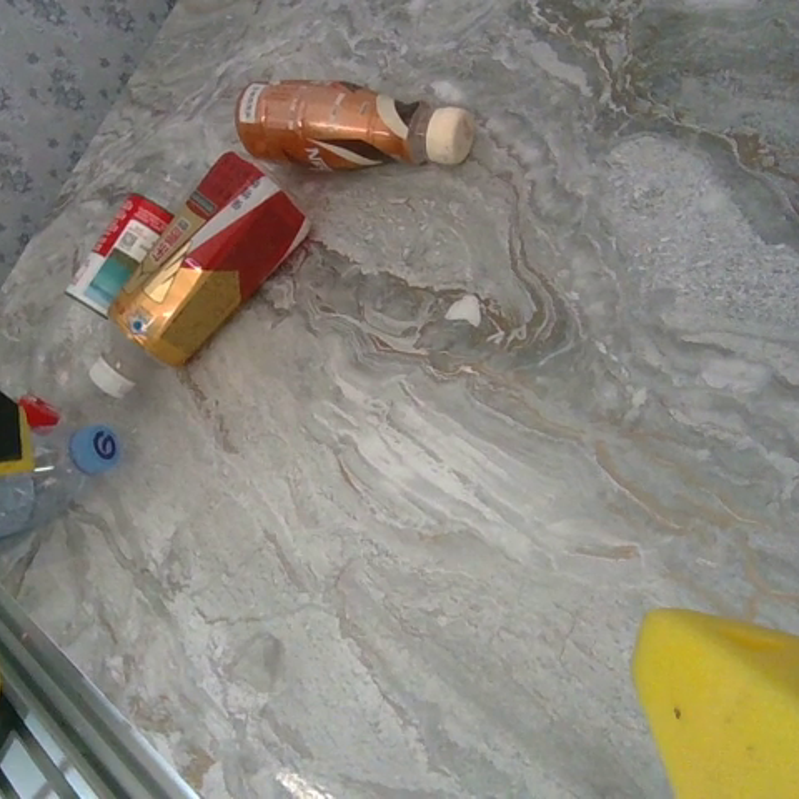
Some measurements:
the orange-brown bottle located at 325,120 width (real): 2.0 in
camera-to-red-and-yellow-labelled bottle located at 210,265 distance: 16.3 in
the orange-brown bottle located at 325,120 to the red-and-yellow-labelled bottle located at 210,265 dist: 4.7 in
